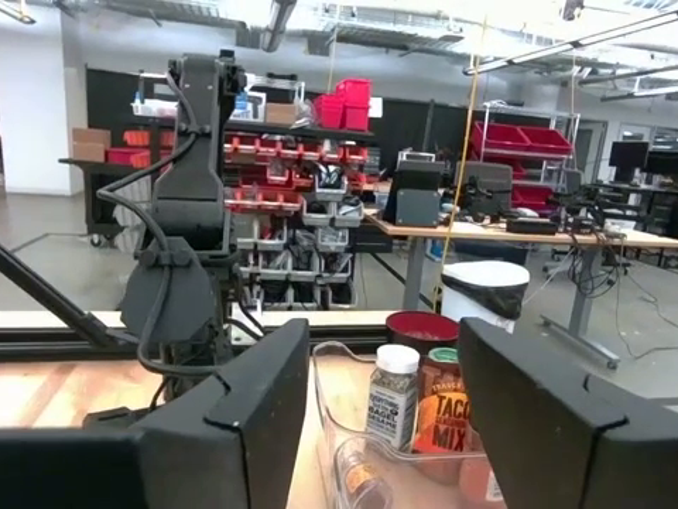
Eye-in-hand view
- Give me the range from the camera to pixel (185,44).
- 494.8 centimeters
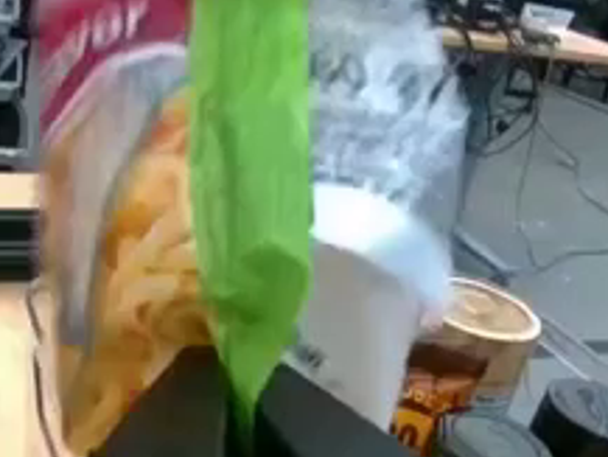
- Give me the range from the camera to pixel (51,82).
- 11.9 centimeters
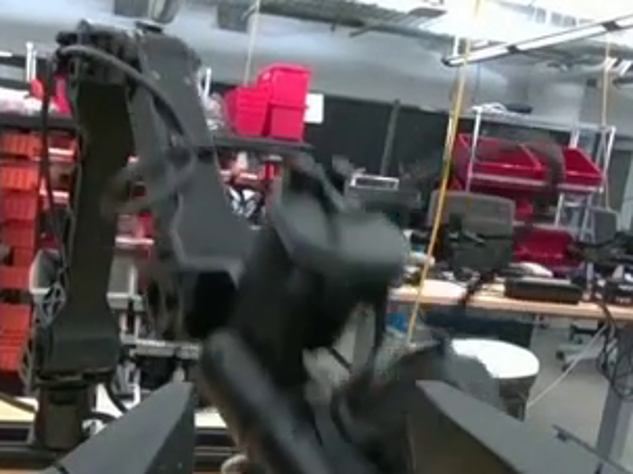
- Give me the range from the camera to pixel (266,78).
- 222.4 centimeters
